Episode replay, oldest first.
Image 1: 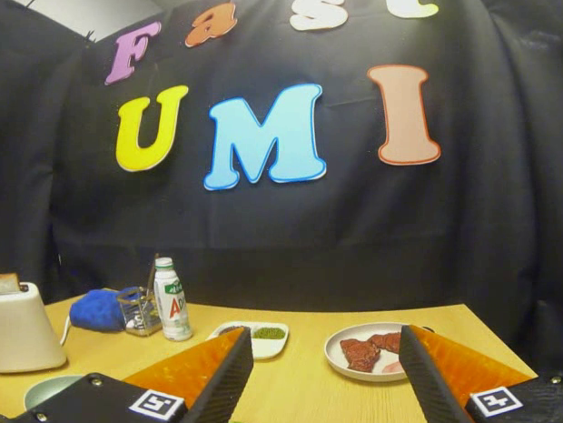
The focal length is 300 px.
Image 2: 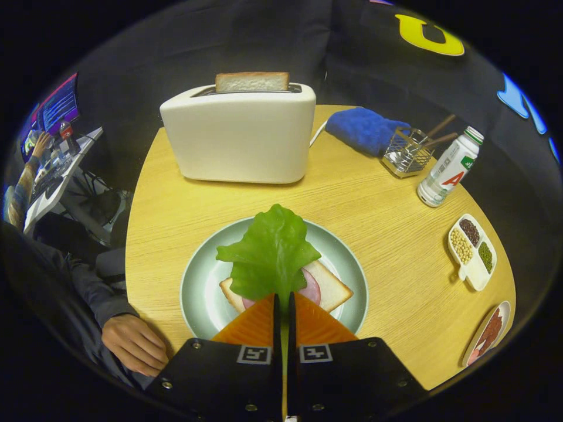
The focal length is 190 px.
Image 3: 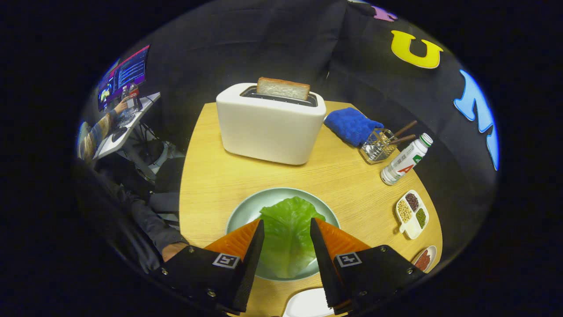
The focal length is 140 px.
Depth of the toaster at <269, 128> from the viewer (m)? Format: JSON {"answer_m": 0.25}
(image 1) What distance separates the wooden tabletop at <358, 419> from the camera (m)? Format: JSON {"answer_m": 0.27}
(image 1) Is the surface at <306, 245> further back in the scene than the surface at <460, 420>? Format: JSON {"answer": true}
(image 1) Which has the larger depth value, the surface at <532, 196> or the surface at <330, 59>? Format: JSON {"answer": "surface at <330, 59>"}
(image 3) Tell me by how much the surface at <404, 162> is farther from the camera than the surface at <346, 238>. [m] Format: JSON {"answer_m": 0.18}
